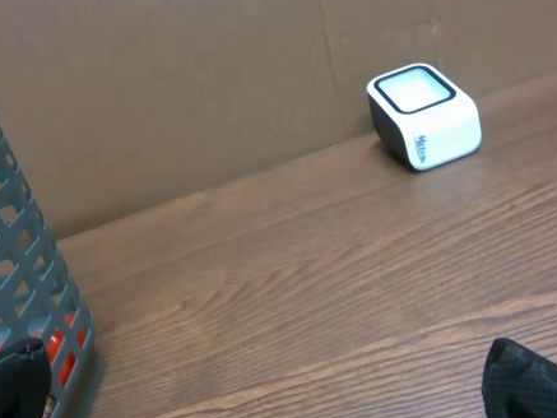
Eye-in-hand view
Find the distance between the point at column 214, row 187 and the camera. Report lengths in inches. Format: JSON Answer: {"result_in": 24.5}
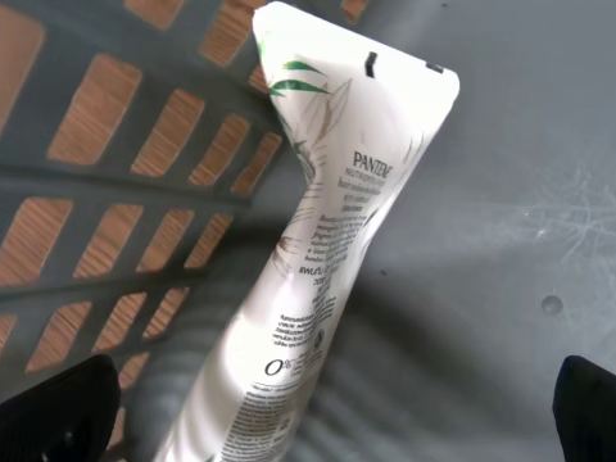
Find the distance between the white tube @ column 327, row 244 and the camera. Report lengths in inches. Format: JSON Answer: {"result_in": 4.8}
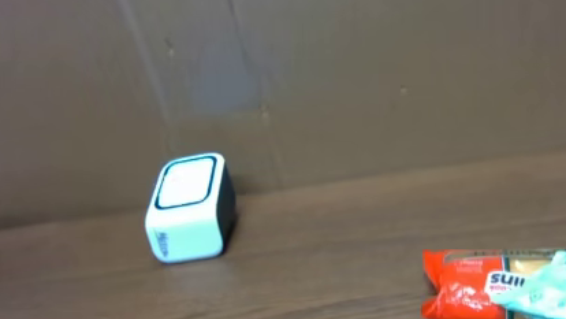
Find the distance between the brown cardboard wall @ column 445, row 54 and the camera. Report lengths in inches. Format: JSON Answer: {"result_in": 21.5}
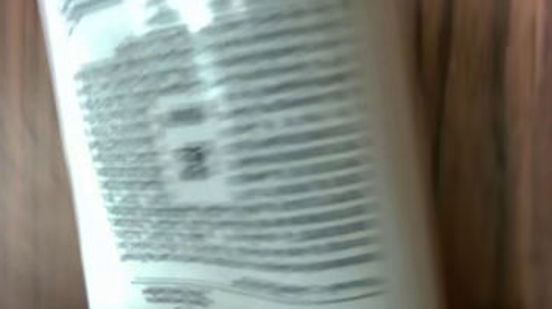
Find the distance between the printed tube @ column 243, row 163 and the camera. Report lengths in inches. Format: JSON Answer: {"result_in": 3.0}
